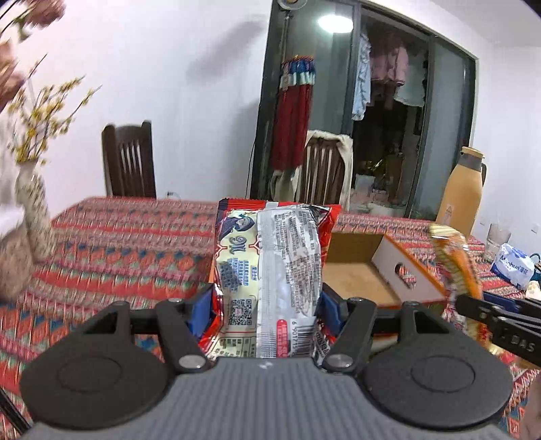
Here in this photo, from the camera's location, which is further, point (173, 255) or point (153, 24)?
point (153, 24)

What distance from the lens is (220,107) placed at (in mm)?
1751

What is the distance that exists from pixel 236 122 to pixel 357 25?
1444mm

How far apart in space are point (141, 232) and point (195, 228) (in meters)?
0.125

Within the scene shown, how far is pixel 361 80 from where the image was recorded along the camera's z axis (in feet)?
7.197

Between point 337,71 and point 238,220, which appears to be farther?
point 337,71

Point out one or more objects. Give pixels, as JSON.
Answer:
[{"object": "flower vase", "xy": [34, 203]}, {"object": "blue-white pack", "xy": [514, 267]}]

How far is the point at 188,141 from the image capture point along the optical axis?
180.1 centimetres

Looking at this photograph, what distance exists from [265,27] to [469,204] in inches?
72.94

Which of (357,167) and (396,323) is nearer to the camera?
(396,323)

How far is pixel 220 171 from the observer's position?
193.7 centimetres

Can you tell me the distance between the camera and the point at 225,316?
125 mm

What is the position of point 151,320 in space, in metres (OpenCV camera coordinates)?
(-0.046, 0.038, 0.089)

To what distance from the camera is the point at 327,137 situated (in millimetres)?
1640

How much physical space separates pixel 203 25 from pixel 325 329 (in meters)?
2.141

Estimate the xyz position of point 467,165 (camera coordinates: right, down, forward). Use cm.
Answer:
(62.6, -18.9, 59.0)

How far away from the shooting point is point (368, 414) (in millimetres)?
39

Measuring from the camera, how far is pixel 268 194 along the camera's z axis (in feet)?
6.064
